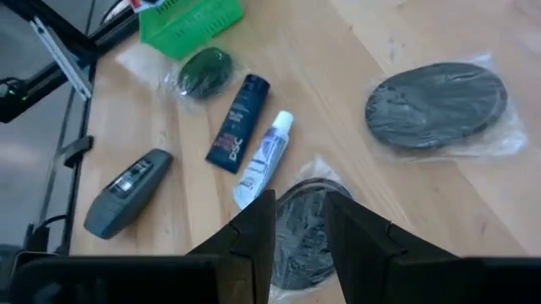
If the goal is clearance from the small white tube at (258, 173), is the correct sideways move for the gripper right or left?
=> right
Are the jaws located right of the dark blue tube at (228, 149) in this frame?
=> yep
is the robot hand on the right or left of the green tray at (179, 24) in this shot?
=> right
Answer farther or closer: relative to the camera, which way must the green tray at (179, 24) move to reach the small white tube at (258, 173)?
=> closer
